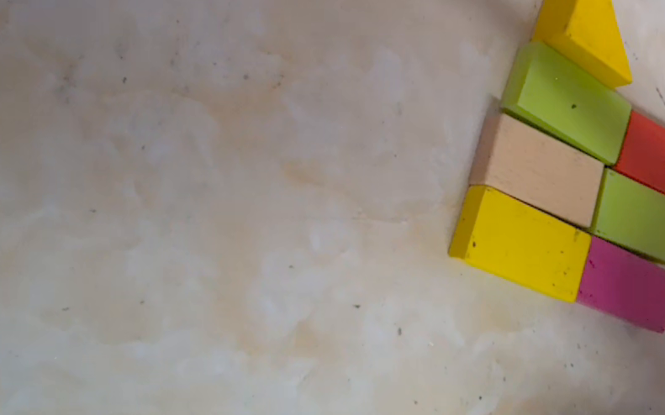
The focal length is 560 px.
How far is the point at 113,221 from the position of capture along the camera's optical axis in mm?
201

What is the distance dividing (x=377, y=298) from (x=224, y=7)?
0.113 metres

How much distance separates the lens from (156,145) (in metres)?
0.203

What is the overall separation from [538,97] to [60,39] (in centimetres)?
17.0

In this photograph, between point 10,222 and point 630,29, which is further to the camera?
point 630,29

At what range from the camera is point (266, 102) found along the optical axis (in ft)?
0.697

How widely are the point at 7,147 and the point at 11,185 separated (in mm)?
10

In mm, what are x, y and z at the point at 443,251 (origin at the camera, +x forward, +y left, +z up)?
(232, -47, -17)

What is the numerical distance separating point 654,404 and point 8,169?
11.27 inches

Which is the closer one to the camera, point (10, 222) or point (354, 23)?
point (10, 222)

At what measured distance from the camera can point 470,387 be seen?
0.236 m

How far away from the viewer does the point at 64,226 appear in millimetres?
197

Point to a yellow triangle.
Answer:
[583,23]

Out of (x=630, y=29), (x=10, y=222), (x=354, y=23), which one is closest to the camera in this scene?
(x=10, y=222)

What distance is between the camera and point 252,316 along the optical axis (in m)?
0.212

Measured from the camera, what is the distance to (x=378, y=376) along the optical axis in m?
0.225

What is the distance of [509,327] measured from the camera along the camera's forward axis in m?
0.241

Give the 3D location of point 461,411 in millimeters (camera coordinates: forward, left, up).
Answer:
(235, -55, -80)
